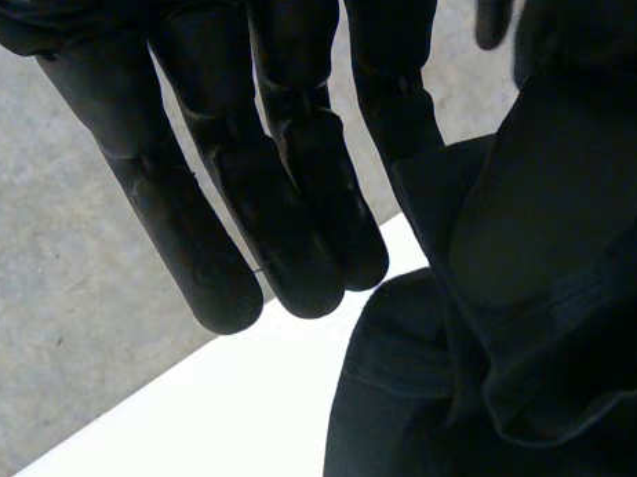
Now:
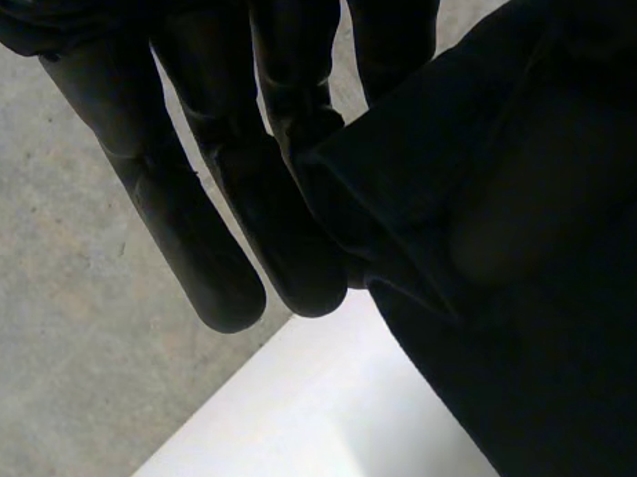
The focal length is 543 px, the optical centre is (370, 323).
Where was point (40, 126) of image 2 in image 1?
out of view
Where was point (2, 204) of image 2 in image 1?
out of view
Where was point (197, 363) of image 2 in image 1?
[38, 424]
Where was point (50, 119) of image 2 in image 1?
out of view
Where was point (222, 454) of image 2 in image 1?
out of view
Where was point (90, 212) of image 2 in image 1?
out of view
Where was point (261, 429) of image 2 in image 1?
out of view
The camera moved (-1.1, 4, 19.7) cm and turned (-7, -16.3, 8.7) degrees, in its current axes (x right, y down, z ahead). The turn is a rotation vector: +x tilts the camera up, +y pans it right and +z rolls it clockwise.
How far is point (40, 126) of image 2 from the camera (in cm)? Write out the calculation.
Match in image 1: out of view, so can't triangulate
Depth ≈ 43.8 cm
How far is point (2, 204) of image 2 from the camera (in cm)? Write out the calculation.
Match in image 1: out of view, so can't triangulate
Depth ≈ 44.3 cm
